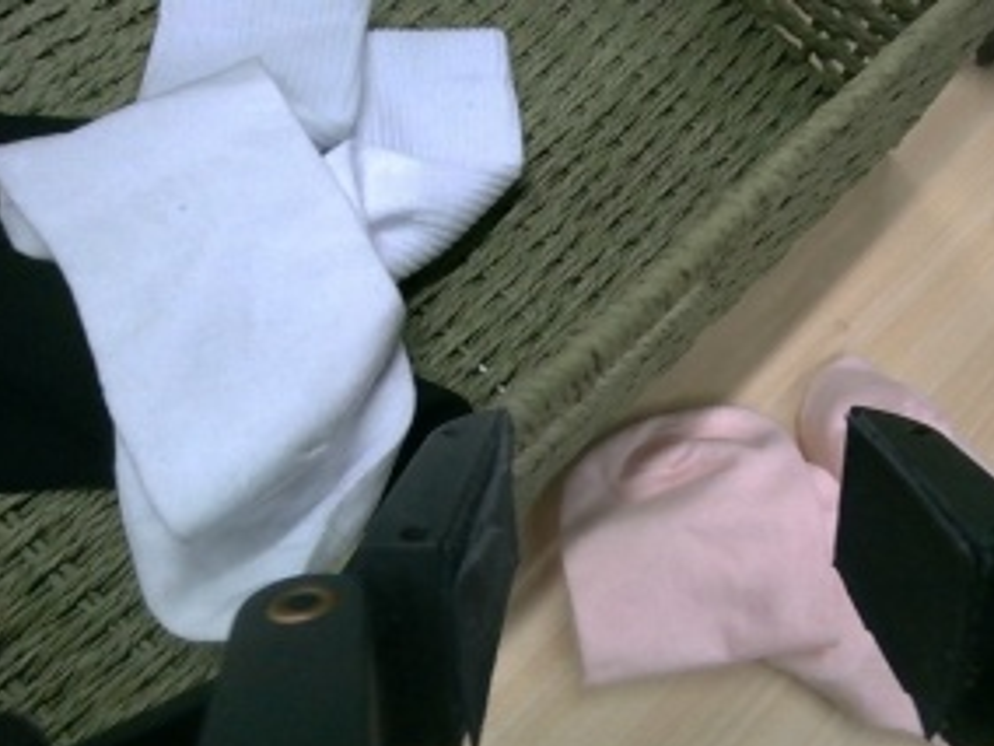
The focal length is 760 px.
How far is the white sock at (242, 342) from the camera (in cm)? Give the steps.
Real size ≈ 8.0 cm
Edge pixels: (105, 393), (390, 288)
Size in the image = √((390 - 105)² + (393 - 288)²) = 304 px
Depth = focal length · real size / size in the image = 760 · 8.0 / 304 = 20.0 cm
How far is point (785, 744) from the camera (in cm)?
23.9
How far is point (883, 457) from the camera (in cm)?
8.8
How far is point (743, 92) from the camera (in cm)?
29.9
